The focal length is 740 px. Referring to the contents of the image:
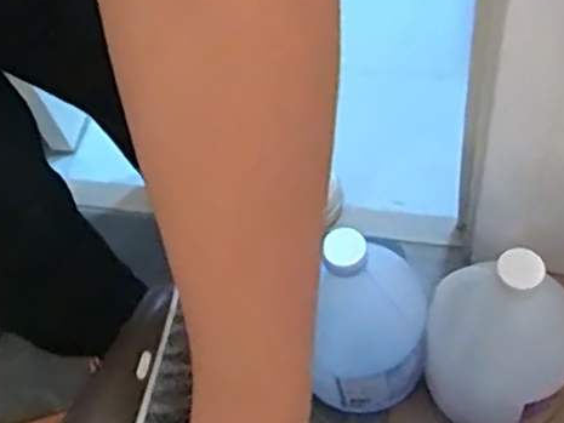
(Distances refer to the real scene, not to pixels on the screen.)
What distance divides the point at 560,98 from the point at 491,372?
265 millimetres

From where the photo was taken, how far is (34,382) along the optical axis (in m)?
0.951

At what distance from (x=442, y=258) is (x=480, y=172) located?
0.209 metres

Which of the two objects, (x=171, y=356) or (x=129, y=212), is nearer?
(x=171, y=356)

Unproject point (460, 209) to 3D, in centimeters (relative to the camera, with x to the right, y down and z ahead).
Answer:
(22.5, -0.3, 94.4)

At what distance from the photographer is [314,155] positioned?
0.254m

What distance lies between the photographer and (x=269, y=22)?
0.728 feet

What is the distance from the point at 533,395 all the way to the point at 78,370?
1.832 feet

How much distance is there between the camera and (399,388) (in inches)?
31.38

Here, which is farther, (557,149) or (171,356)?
(557,149)

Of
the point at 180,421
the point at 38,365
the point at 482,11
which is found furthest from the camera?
the point at 38,365

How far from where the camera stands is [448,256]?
96.8 centimetres

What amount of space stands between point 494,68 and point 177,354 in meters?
0.429

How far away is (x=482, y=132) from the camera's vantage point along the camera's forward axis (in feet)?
2.456

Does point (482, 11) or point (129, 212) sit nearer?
point (482, 11)

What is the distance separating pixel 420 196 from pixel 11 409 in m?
0.591

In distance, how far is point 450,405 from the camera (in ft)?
2.609

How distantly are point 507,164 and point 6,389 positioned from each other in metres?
0.681

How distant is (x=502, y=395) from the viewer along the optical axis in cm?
71.9

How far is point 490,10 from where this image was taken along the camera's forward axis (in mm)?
622

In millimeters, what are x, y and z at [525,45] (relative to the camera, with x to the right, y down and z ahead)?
(205, -139, 629)

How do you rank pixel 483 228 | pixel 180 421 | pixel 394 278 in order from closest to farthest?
pixel 180 421 → pixel 394 278 → pixel 483 228

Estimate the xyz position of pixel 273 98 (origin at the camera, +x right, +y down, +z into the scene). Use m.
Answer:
(-0.003, -0.036, 0.236)
